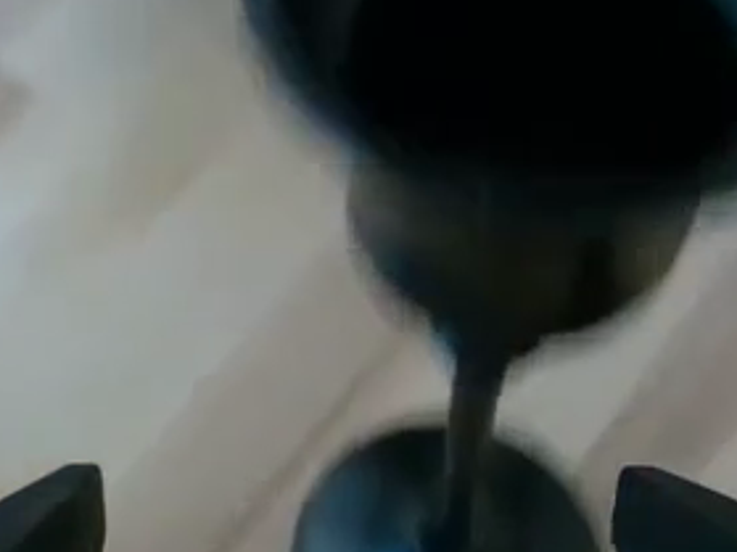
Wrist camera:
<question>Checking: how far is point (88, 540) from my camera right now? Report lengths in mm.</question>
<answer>That's 96 mm.</answer>
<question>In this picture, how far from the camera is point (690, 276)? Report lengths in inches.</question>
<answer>Looks like 10.9 in.</answer>
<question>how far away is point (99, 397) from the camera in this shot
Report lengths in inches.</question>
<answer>9.7 in or so.</answer>
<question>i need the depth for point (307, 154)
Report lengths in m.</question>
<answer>It's 0.297 m away.</answer>
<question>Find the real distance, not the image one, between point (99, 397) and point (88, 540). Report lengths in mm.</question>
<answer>About 159 mm.</answer>
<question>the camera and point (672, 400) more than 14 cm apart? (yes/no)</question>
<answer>yes</answer>
